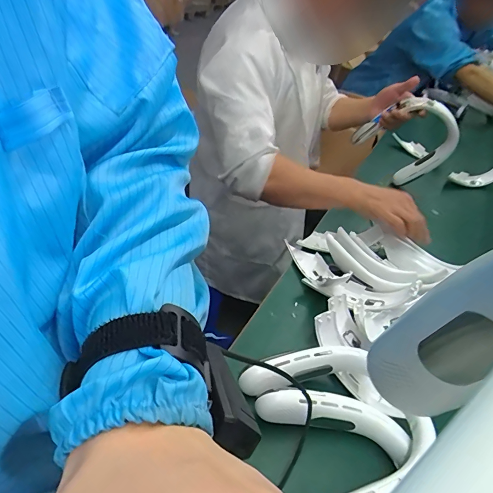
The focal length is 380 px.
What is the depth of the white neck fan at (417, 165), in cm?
90.7
